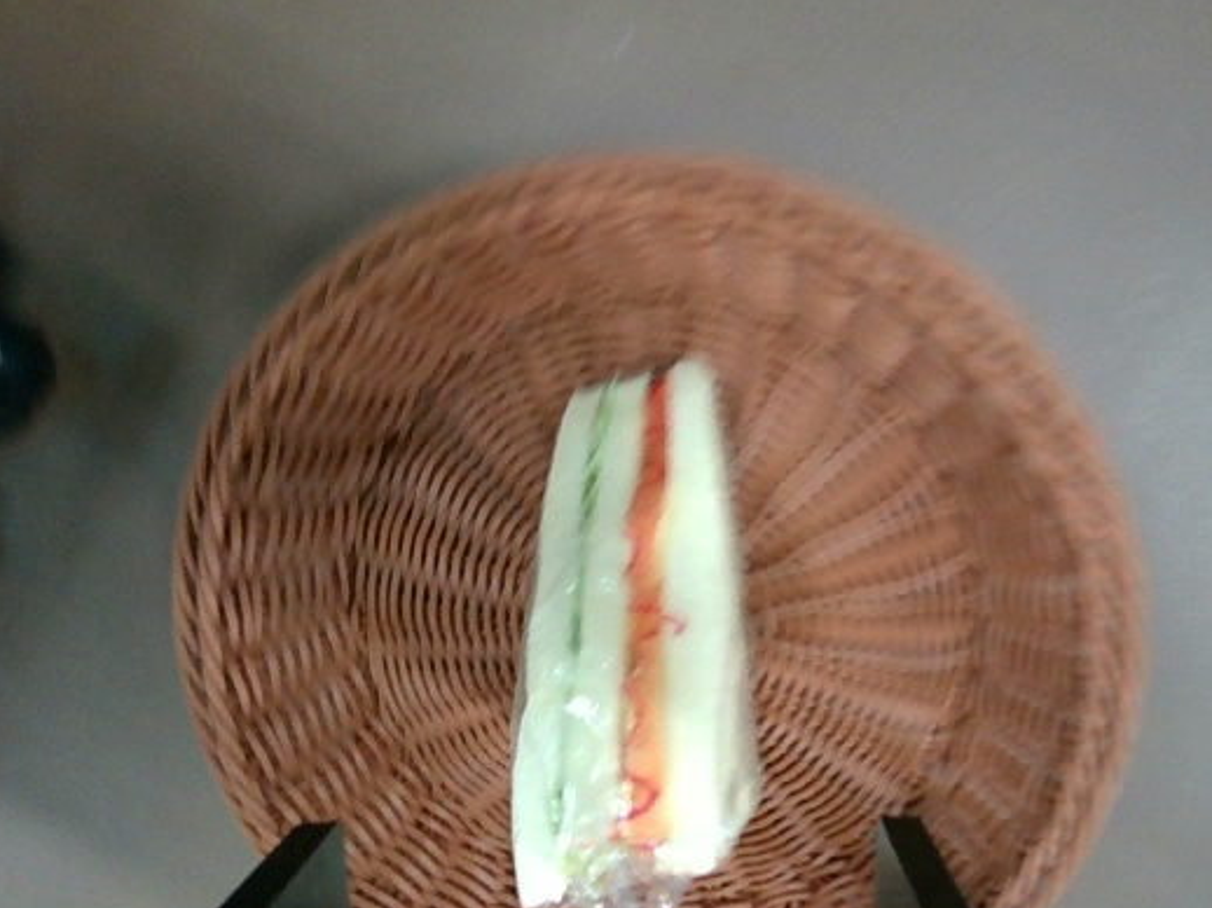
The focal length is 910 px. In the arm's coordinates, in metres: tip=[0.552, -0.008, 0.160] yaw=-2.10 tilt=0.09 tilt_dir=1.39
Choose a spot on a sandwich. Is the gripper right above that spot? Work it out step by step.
Sandwich: at (637, 637)
Spot straight below the gripper: (709, 684)
Gap right in the picture: about -0.019 m
Gap up in the picture: about 0.011 m
Picture right, in the arm's axes = (cos(yaw), sin(yaw)) = (cos(-2.10), sin(-2.10)) = (-0.505, -0.863)
Picture up, in the arm's axes = (-sin(yaw), cos(yaw)) = (0.863, -0.505)
Move = gap right * picture right + gap up * picture up = -0.019 * (-0.505, -0.863) + 0.011 * (0.863, -0.505) = (0.019, 0.011) m
Target = tip + move = (0.552, -0.008) + (0.019, 0.011) = (0.571, 0.003) m
Length of the move = sqrt(0.019^2 + 0.011^2) = 0.022 m
Lined up (within 0.02 m)? 0.022 >= 0.02, so no
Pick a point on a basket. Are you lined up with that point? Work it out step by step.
Basket: at (918, 567)
Spot straight below the gripper: (709, 684)
Gap right in the picture: about 0.061 m
Gap up in the picture: about 0.013 m
Picture right, in the arm's axes = (cos(yaw), sin(yaw)) = (cos(-2.10), sin(-2.10)) = (-0.505, -0.863)
Picture up, in the arm's axes = (-sin(yaw), cos(yaw)) = (0.863, -0.505)
Move = gap right * picture right + gap up * picture up = 0.061 * (-0.505, -0.863) + 0.013 * (0.863, -0.505) = (-0.020, -0.059) m
Target = tip + move = (0.552, -0.008) + (-0.020, -0.059) = (0.532, -0.067) m
Length of the move = sqrt((-0.020)^2 + (-0.059)^2) = 0.062 m
Lined up (within 0.02 m)? 0.062 >= 0.02, so no
